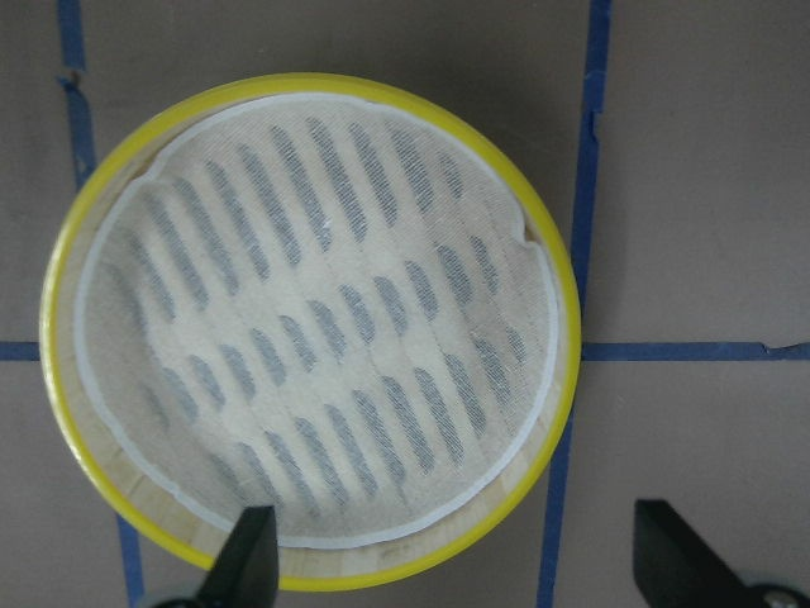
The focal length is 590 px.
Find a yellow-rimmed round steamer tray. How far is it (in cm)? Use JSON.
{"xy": [310, 341], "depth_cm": 28.2}
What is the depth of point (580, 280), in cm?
29.9
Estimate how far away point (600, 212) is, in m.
0.290
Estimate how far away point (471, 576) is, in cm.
34.4
